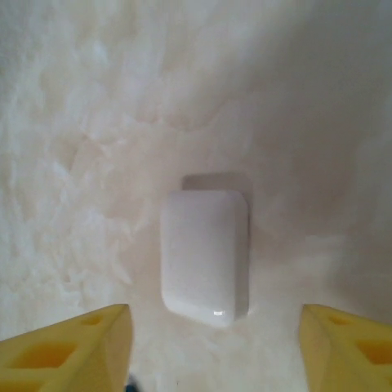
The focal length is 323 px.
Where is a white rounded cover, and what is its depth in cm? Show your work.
Position in the image: (203, 253)
Opposite edges: (204, 190), (204, 322)
Size in pixels = 322 − 190 = 132 px
Real size ≈ 5.1 cm
Distance from the camera = focal length × real size ÷ size in pixels = 323 × 5.1 ÷ 132 = 12.5 cm
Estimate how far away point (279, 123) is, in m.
0.114
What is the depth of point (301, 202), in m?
0.110
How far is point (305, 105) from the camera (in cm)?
10.8
